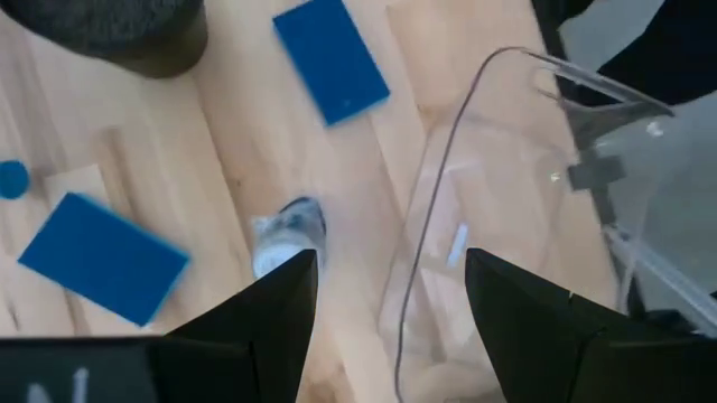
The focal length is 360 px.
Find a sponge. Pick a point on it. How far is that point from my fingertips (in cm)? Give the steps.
Where the fingertips would meet: at (395, 268), depth ≈ 11.0 cm
Sponge: at (93, 252), depth ≈ 28.1 cm
Ahead = object depth - fingertip depth = 28.1 - 11.0 = 17.1 cm
Right of the fingertips ≈ -22.0 cm
Down from the fingertips ≈ 1.8 cm
Straight-line distance = √(ahead² + right² + down²) = √(17.1² + (-22.0)² + 1.8²) = 27.9 cm
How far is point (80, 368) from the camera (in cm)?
3.5
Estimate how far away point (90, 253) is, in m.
0.280
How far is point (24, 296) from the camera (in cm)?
28.3
